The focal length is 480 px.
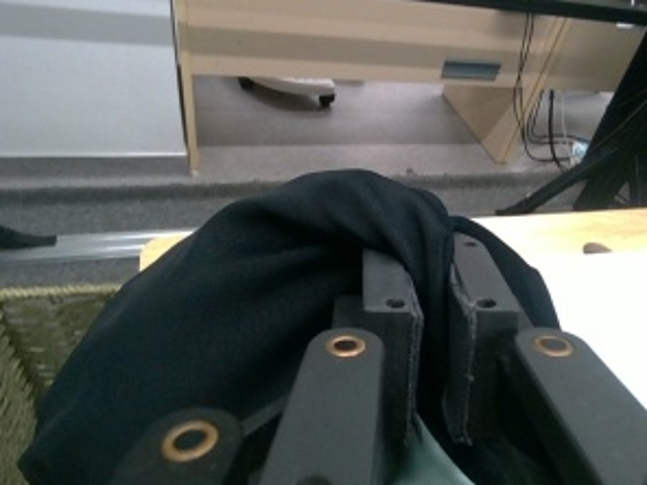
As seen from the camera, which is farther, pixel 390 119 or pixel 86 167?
pixel 390 119

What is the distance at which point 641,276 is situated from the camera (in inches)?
20.94

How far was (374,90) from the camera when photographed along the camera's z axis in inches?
84.51

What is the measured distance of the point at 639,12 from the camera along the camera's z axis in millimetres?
1141

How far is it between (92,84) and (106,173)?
11.55 inches

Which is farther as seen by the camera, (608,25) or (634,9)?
(608,25)

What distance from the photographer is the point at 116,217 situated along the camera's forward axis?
4.590ft

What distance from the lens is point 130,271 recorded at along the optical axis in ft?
4.226

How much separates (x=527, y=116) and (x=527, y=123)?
0.115 feet

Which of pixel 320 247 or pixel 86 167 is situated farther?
pixel 86 167

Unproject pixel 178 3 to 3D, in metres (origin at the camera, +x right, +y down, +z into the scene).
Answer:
(-0.363, -0.605, 1.235)

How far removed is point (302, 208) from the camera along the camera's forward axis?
9.9cm

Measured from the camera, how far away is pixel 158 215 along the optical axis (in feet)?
4.665

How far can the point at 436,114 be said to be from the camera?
2.063 m

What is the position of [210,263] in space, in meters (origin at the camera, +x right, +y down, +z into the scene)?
(-0.023, 0.004, 0.101)

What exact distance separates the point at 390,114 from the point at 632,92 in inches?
37.01

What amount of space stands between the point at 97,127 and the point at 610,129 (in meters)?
1.543
